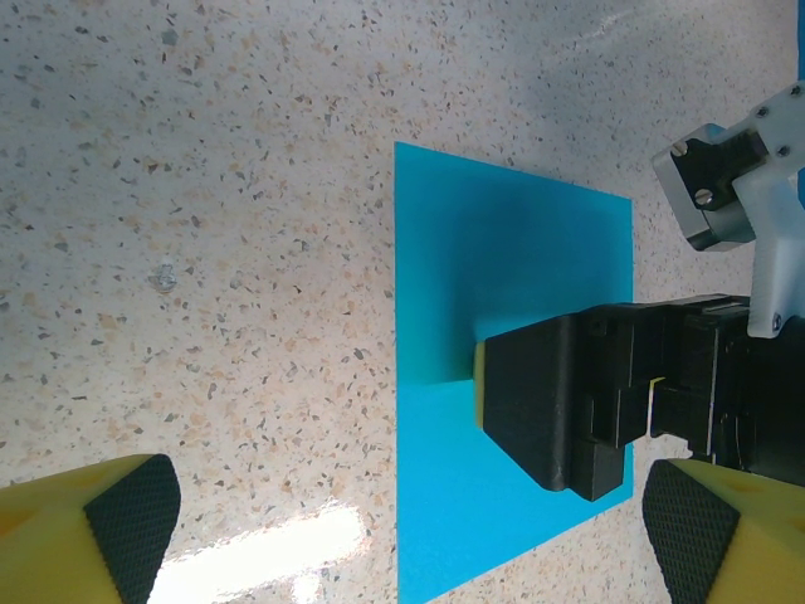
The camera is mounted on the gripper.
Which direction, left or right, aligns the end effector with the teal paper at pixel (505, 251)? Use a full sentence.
To center on the teal paper at pixel (505, 251), the arm must translate right.
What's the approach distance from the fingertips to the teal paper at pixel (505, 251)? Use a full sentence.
For the fingertips to be even with the teal paper at pixel (505, 251), the arm must advance 15.4 centimetres.
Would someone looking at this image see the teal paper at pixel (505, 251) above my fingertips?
Yes.
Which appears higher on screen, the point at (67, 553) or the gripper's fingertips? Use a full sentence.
The gripper's fingertips are higher in the picture.
